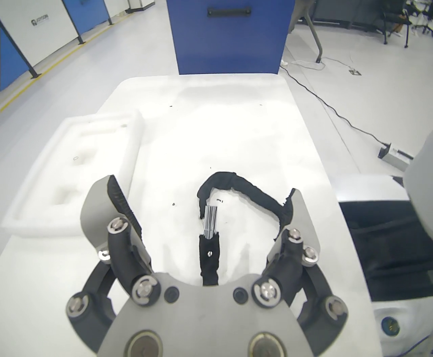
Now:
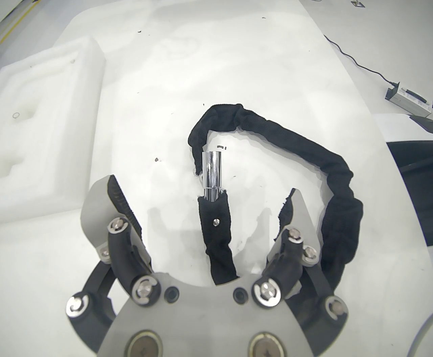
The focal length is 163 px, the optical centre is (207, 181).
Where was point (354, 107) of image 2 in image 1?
[318, 179]
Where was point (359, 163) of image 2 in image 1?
[316, 221]
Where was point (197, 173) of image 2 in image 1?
[201, 218]
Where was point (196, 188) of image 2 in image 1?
[198, 228]
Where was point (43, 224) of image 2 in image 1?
[86, 242]
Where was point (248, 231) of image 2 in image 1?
[231, 263]
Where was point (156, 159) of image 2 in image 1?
[173, 204]
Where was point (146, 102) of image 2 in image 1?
[170, 161]
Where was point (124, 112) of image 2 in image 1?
[154, 166]
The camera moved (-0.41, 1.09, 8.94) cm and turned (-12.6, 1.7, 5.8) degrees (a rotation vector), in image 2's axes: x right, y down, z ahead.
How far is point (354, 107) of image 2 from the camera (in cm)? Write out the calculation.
Same point in image 1: (318, 179)
Lens distortion: too large to triangulate
Estimated depth ≈ 21.0 cm
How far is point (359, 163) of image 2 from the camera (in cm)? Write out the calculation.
Same point in image 1: (316, 221)
Lens distortion: too large to triangulate
Estimated depth ≈ 18.0 cm
